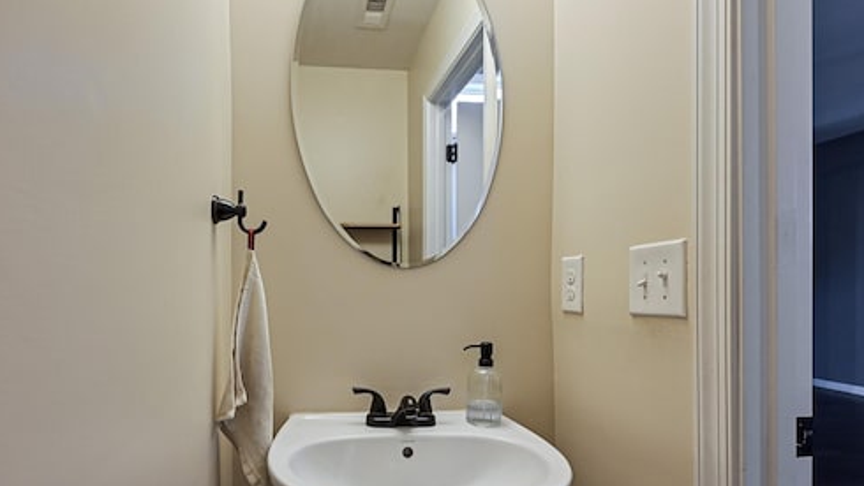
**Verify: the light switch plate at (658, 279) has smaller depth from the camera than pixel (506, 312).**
yes

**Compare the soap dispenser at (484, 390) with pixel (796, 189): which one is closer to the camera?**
pixel (796, 189)

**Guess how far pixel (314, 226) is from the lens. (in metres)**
1.529

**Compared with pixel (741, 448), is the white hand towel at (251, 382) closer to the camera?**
no

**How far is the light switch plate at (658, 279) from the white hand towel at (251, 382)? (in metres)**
0.728

